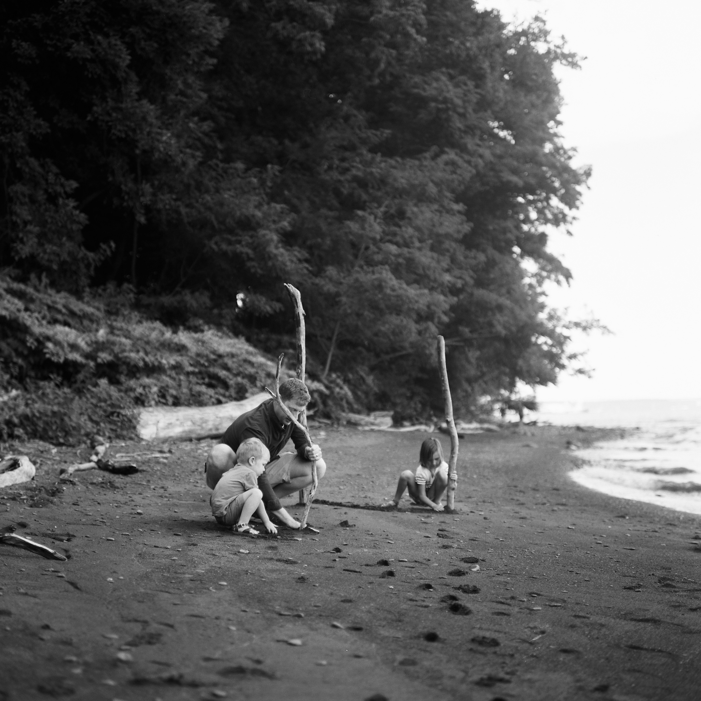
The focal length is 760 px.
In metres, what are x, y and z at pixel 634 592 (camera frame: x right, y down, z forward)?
(2.06, 1.75, 5.52)

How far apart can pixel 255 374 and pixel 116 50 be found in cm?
756

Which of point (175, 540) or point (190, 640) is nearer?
point (190, 640)

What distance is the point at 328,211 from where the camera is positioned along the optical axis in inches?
869

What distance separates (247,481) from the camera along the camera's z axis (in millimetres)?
6641

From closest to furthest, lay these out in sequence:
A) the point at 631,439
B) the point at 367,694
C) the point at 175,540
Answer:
1. the point at 367,694
2. the point at 175,540
3. the point at 631,439

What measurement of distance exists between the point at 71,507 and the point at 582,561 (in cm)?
494

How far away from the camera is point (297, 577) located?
5.23 m

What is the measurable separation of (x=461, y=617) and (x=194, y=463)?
7945 mm

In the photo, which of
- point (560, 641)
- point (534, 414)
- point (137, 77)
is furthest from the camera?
point (534, 414)

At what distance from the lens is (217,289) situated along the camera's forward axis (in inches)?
821

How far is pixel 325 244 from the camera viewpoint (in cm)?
2145

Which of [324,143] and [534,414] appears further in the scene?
[534,414]

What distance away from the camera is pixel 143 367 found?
15281 millimetres

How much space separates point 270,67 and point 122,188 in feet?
21.2

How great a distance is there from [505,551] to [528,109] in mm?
22990

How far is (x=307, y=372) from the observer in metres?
21.5

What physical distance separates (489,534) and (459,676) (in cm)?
433

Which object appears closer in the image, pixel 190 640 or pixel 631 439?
pixel 190 640

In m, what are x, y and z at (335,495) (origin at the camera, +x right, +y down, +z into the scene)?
(-0.19, 1.93, 10.16)

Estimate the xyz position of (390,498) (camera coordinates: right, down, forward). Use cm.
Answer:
(55, 201, 1032)

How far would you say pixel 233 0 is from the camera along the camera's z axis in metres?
20.4

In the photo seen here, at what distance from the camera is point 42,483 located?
900 centimetres
